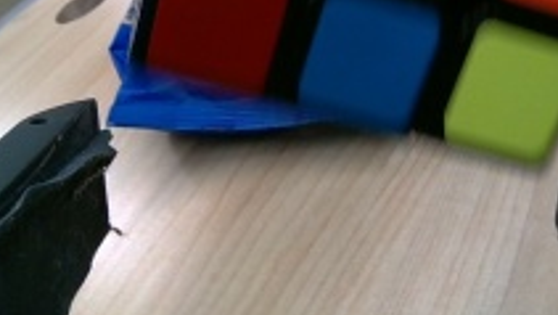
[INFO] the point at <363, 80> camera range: 9.2 cm
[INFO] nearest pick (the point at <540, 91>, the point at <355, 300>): The point at <540, 91>
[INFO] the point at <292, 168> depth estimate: 23.2 cm
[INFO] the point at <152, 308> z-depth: 21.0 cm
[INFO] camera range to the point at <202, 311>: 20.1 cm
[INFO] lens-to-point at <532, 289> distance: 16.2 cm
